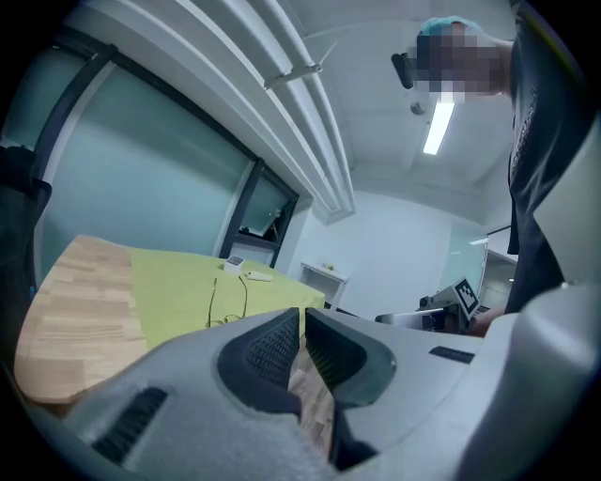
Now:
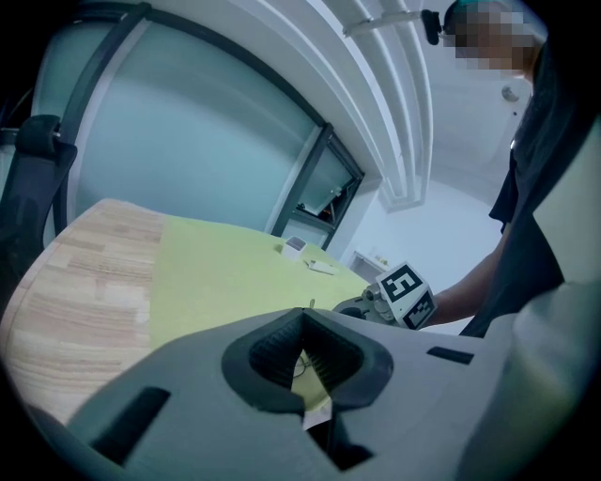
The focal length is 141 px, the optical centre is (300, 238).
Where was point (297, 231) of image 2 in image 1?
[241, 252]
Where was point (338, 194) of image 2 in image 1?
[278, 216]
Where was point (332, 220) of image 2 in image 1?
[276, 238]
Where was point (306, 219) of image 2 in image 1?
[249, 240]
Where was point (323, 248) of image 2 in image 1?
[271, 264]
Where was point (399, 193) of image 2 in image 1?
[334, 206]
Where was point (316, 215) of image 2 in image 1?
[261, 236]
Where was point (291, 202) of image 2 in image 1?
[233, 227]
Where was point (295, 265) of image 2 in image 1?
[239, 279]
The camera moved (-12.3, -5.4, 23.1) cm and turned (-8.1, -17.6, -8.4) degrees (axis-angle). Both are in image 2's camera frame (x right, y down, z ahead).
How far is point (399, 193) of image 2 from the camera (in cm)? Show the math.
In image 1: (334, 206)
Lens distortion: too large to triangulate
Estimated depth ≈ 198.1 cm
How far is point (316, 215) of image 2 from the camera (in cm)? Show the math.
In image 1: (261, 236)
Lens distortion: small
Corrected for the turn = (261, 236) rotated by (8.1, 17.6, 8.4) degrees = (307, 214)
Disparity in x = 307 - 316 = -9 px, too small to triangulate
Estimated depth ≈ 196.8 cm
